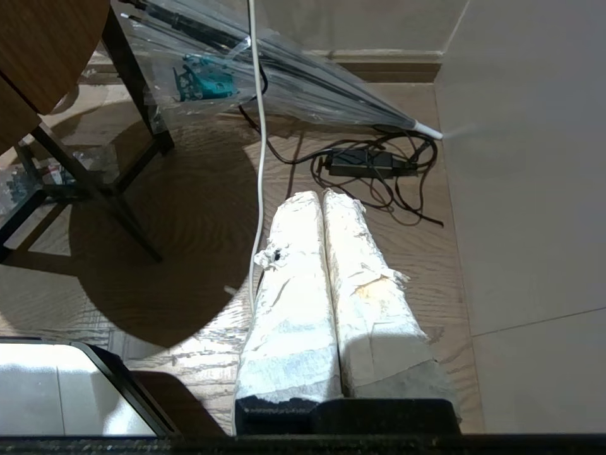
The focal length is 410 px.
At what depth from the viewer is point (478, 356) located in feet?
2.062

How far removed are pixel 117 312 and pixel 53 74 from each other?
505mm

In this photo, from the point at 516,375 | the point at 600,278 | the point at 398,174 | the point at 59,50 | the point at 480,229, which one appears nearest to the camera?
the point at 59,50

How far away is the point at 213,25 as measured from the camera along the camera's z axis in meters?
0.618

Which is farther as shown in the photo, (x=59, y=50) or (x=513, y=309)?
(x=513, y=309)

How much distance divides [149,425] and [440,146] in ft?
2.212

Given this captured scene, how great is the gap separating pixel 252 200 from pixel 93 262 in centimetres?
31.4

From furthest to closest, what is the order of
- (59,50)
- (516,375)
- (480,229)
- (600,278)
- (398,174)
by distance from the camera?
(398,174)
(480,229)
(516,375)
(600,278)
(59,50)

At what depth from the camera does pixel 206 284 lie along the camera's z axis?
2.367ft

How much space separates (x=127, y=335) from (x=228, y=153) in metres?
0.389

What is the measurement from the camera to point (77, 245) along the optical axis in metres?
0.731

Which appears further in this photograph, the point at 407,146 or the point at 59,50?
the point at 407,146

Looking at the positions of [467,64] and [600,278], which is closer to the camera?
[600,278]

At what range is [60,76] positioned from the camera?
29.7 centimetres

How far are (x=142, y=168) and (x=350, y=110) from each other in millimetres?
416

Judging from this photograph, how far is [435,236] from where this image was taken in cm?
70.9

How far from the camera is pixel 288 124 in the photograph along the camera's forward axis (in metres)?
0.827

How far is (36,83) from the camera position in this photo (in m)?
0.279

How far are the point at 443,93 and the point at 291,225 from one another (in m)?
0.776

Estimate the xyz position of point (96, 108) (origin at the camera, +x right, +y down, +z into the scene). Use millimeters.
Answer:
(-433, -248, 824)

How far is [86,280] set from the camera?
0.712 meters

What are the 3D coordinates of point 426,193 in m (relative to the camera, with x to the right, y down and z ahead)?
(0.222, -0.062, 0.751)

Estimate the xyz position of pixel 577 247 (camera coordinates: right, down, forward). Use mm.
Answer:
(275, 20, 417)
